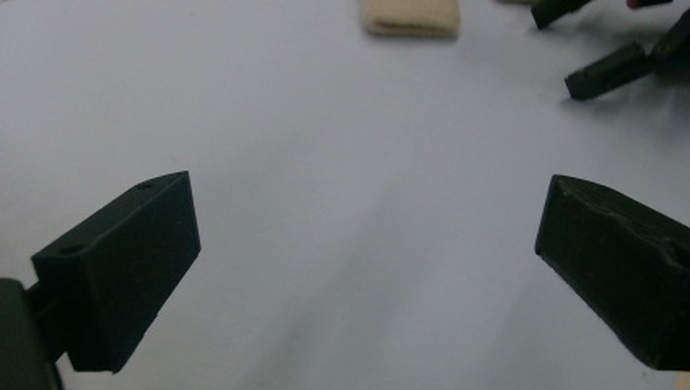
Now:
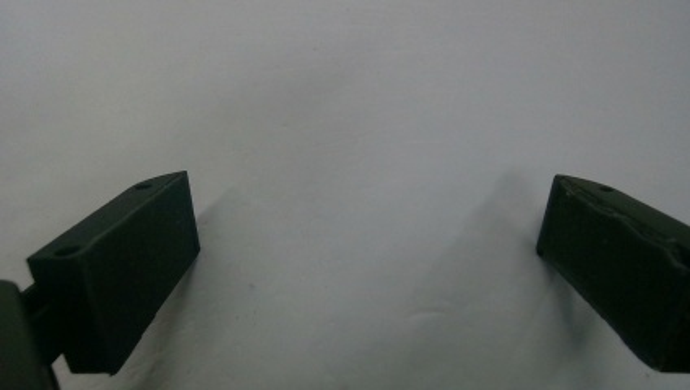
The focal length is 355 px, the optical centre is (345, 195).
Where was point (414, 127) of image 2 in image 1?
[354, 268]
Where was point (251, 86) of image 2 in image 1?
[246, 245]
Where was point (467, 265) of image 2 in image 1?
[388, 365]
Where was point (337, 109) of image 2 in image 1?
[304, 259]
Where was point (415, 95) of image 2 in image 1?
[355, 244]
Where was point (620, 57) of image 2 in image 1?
[489, 205]
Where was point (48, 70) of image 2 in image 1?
hidden
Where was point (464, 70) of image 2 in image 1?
[387, 222]
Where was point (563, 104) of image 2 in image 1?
[452, 243]
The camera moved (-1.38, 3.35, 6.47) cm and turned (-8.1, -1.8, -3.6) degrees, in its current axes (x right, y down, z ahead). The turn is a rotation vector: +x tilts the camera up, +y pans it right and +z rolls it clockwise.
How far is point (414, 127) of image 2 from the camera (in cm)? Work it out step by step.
Same point in image 1: (354, 268)
Lens distortion: small
With the camera's turn undone = (354, 268) rotated by (8.1, 1.8, 3.6) degrees = (362, 218)
Disparity in y = 218 − 127 = 91 px
Pixels from centre = 218 − 195 = 23 px
Depth = (focal length × move down − pixels from centre × move ahead) ÷ disparity = (355 × 3.35 − 23 × 6.47) ÷ 91 = (1189.25 − 148.81) ÷ 91 = 1040.44 ÷ 91 = 11.4 cm
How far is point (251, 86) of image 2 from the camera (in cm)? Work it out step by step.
Same point in image 1: (246, 245)
Lens distortion: small
With the camera's turn undone = (246, 245) rotated by (8.1, 1.8, 3.6) degrees = (257, 188)
Disparity in y = 188 − 86 = 102 px
Pixels from centre = 188 − 195 = -7 px
Depth = (focal length × move down − pixels from centre × move ahead) ÷ disparity = (355 × 3.35 − (-7) × 6.47) ÷ 102 = (1189.25 − (-45.29)) ÷ 102 = 1234.54 ÷ 102 = 12.1 cm
